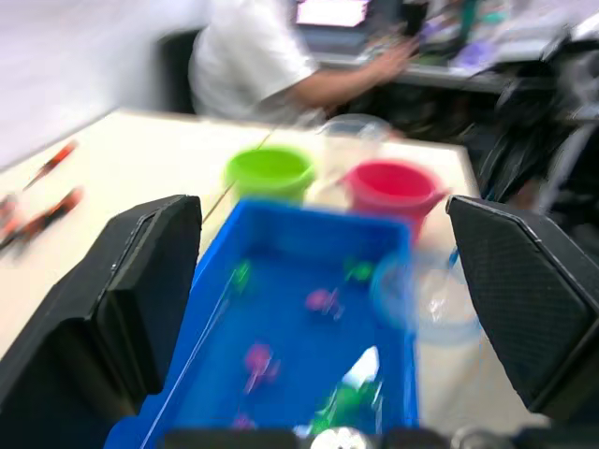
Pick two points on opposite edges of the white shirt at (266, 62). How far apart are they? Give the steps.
True size: about 32.9 cm
Endpoints: (191, 62), (314, 62)
Size in the image = 314 - 191 = 123 px
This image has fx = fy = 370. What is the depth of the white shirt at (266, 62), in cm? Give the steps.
Distance from the camera = focal length * true size / size in the image = 370 * 32.9 / 123 = 99.0 cm
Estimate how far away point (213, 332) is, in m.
0.343
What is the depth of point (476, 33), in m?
1.148
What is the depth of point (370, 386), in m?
0.299
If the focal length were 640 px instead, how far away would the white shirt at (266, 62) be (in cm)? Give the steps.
Distance from the camera = focal length * true size / size in the image = 640 * 32.9 / 123 = 171.2 cm
